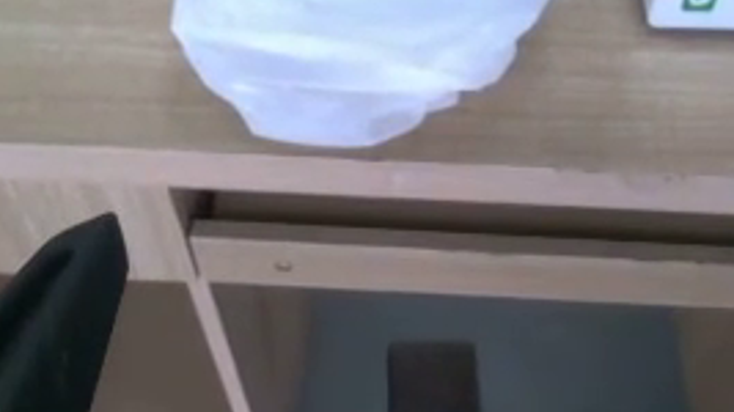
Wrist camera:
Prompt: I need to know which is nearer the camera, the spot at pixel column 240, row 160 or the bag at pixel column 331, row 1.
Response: bag at pixel column 331, row 1

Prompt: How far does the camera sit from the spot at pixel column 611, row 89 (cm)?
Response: 46.8

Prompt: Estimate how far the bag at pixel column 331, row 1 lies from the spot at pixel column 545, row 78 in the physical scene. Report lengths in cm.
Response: 14.3

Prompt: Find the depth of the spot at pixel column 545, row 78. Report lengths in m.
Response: 0.471

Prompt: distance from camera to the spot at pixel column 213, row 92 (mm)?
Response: 464

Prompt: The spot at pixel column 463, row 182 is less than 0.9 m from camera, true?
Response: Yes

